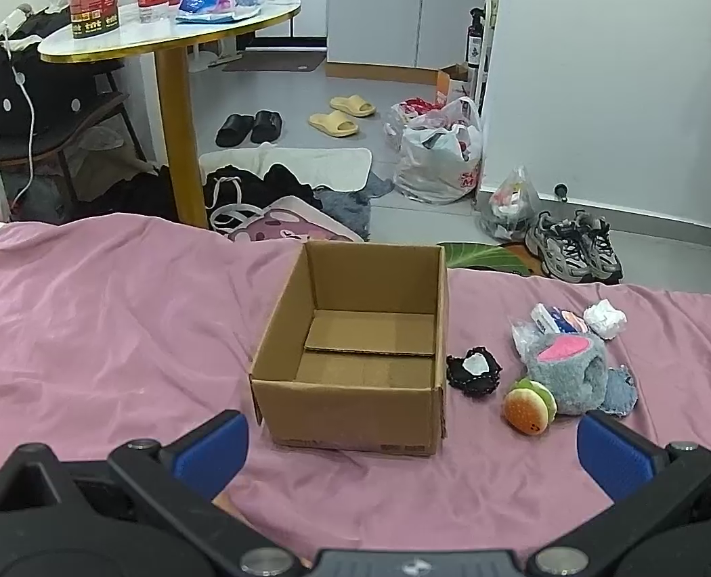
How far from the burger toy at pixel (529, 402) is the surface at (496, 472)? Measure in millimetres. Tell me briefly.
Roughly 70 mm.
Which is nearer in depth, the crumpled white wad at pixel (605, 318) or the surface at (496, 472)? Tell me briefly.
The surface at (496, 472).
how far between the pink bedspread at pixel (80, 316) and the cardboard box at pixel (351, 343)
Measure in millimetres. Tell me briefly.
About 342 mm, straight-line.
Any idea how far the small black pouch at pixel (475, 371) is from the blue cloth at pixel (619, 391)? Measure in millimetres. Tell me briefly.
Best guess: 154 mm.
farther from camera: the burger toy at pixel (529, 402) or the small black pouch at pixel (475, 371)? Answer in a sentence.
My answer is the small black pouch.
